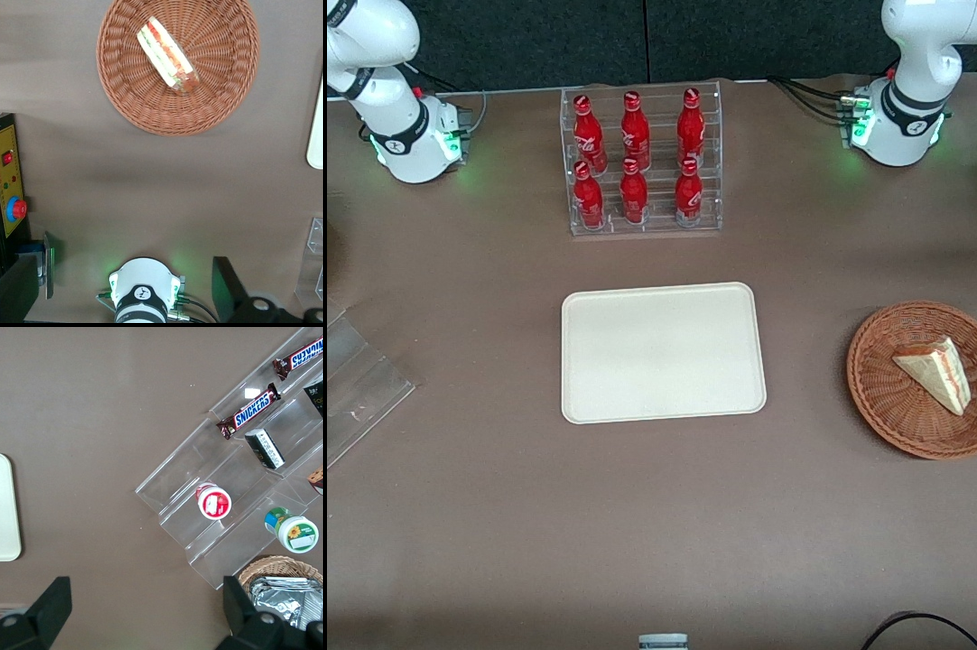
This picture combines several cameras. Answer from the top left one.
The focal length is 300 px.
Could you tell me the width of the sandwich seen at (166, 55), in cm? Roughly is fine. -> Around 5 cm.
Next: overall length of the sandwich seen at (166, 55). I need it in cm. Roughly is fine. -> Around 14 cm.
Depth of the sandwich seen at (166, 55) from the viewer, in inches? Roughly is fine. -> Around 19 in.
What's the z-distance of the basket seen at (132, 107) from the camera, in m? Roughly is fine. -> Around 0.59 m.
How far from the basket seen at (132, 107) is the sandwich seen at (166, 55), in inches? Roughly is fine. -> Around 5 in.
